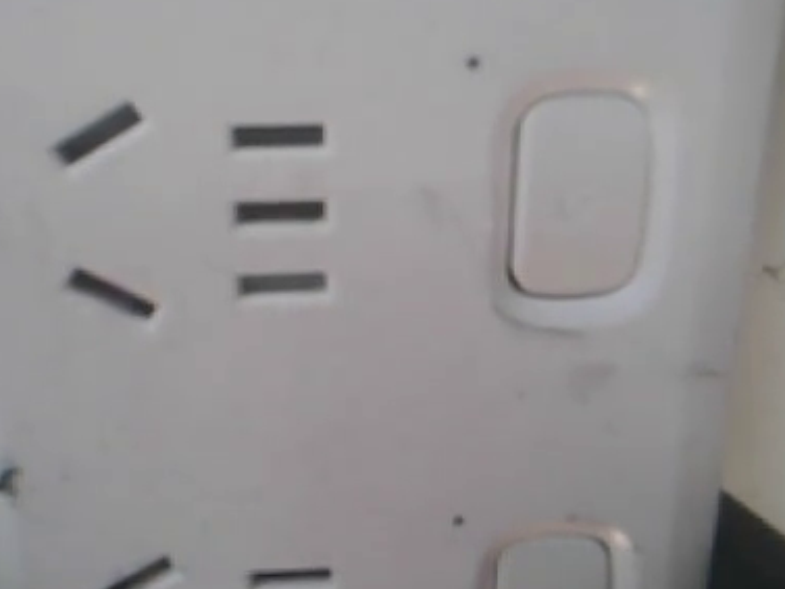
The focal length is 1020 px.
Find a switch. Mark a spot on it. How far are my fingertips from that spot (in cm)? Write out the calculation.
Where the fingertips would meet: at (339, 545), depth ~ 12.0 cm
Switch: at (581, 142), depth ~ 7.3 cm
Forward = object depth - fingertip depth = 7.3 - 12.0 = -4.7 cm
Right of the fingertips ~ 1.7 cm
Down from the fingertips ~ -4.1 cm
Distance = sqrt(forward**2 + right**2 + down**2) = sqrt((-4.7)**2 + 1.7**2 + (-4.1)**2) = 6.5 cm
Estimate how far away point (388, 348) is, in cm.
7.7
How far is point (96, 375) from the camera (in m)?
0.077
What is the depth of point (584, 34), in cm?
7.1
